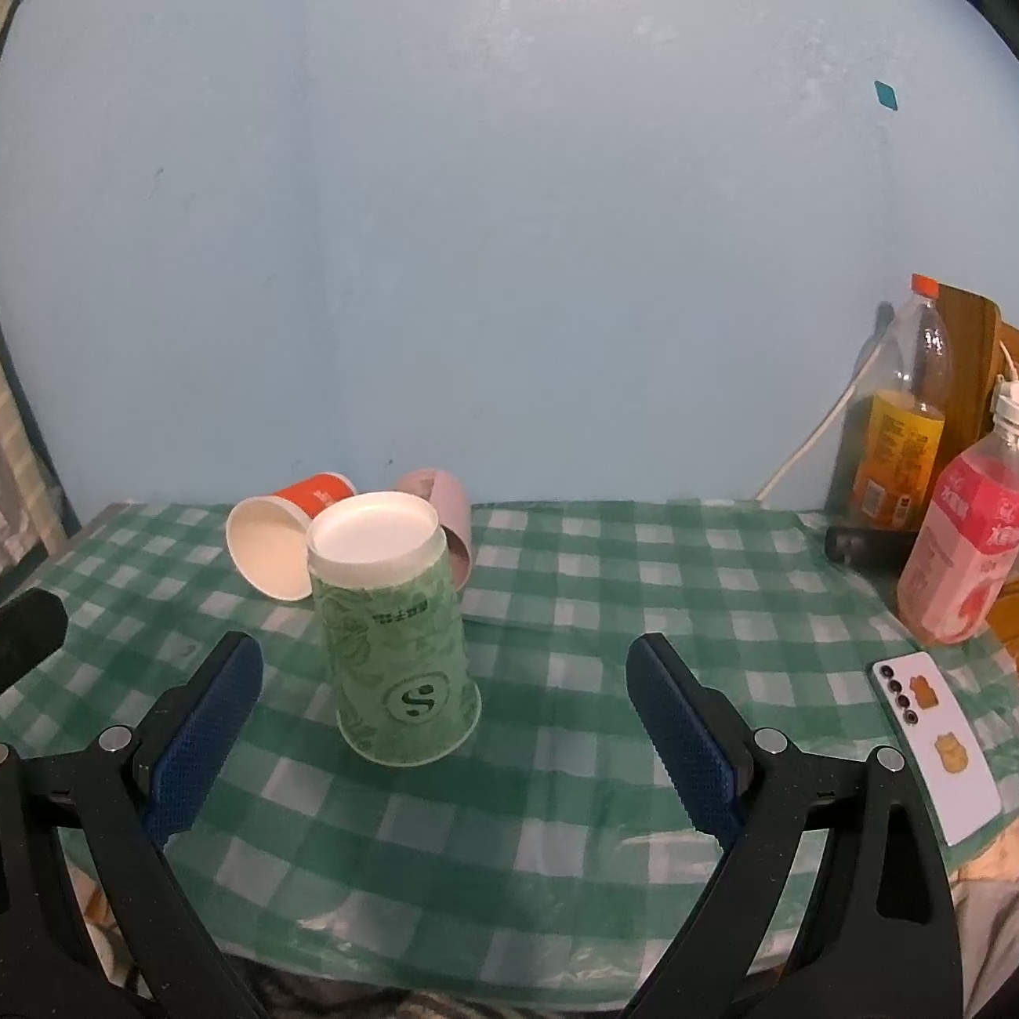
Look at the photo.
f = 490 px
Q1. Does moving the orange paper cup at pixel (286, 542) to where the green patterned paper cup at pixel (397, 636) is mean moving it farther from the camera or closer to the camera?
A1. closer

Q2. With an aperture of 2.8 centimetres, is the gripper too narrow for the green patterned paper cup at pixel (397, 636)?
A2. Yes.

